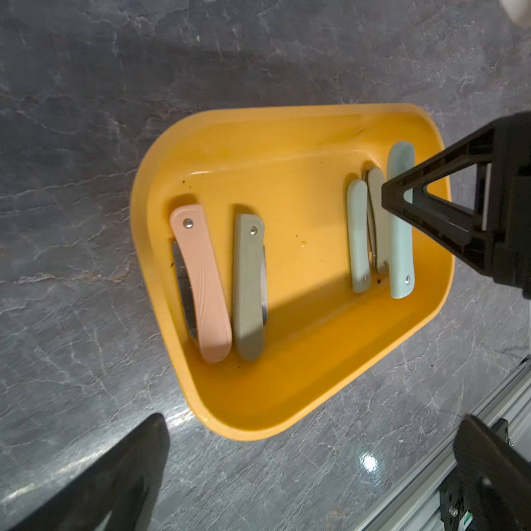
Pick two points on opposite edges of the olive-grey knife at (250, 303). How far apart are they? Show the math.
Real size ≈ 9.9 cm
Endpoints: (250, 214), (250, 361)
Apparent size = 361 - 214 = 147 px
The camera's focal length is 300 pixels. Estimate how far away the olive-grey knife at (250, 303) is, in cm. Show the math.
Depth = focal length · real size / apparent size = 300 · 9.9 / 147 = 20.2 cm
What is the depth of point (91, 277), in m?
0.17
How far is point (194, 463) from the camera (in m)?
0.21
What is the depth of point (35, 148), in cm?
15.1
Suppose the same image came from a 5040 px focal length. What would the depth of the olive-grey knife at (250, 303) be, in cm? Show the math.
Depth = focal length · real size / apparent size = 5040 · 9.9 / 147 = 339.4 cm
